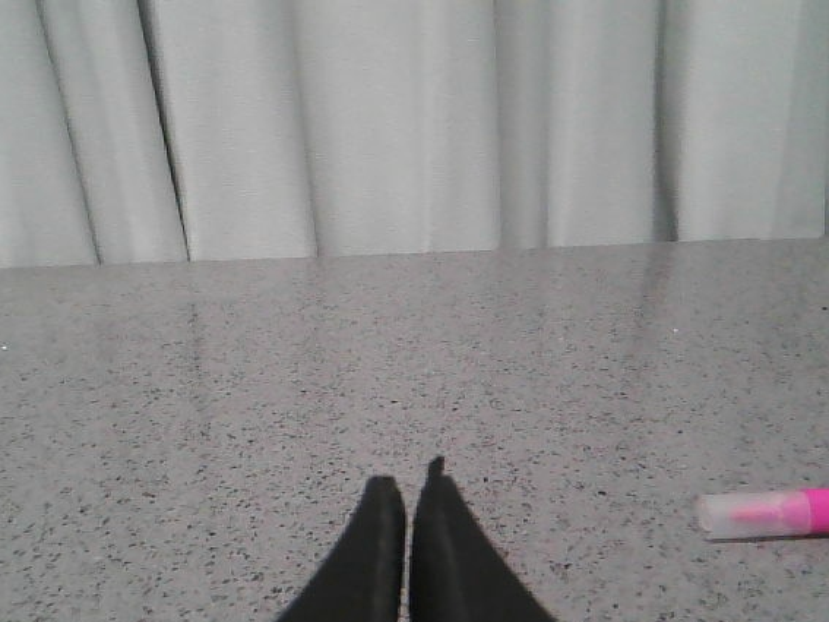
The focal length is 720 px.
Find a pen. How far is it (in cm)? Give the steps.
Position in the image: (790, 512)
Endpoints: (786, 491), (789, 537)
Size in pixels = √((789 - 786)² + (537 - 491)²) = 46 px
Actual size ≈ 1.6 cm
Distance = focal length · actual size / size in pixels = 720 · 1.6 / 46 = 25.0 cm
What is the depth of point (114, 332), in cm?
46.4
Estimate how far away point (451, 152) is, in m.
0.59
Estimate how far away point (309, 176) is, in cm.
60.8
